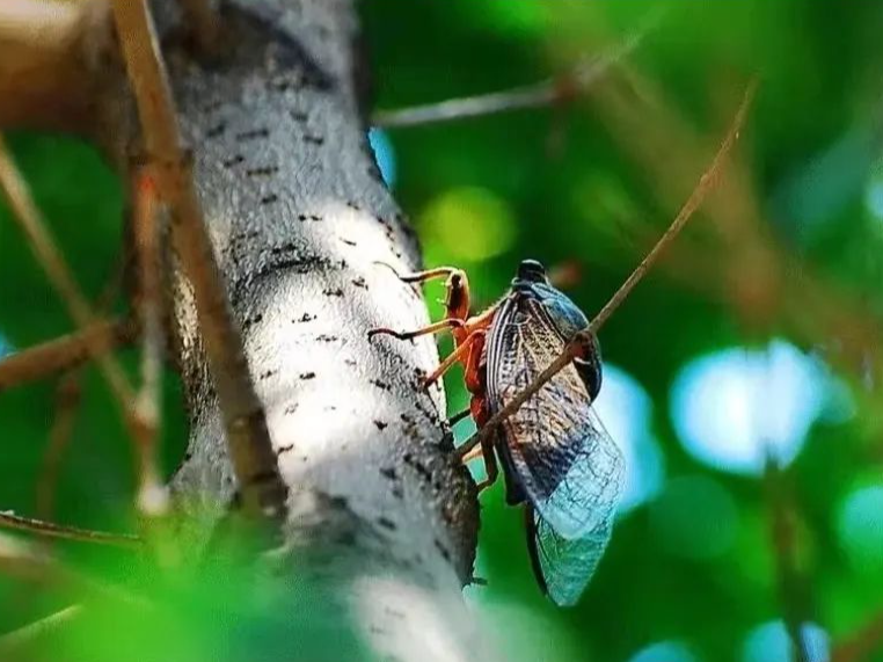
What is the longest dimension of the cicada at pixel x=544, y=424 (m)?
0.052 m
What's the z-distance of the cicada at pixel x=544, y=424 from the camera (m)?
0.289 m
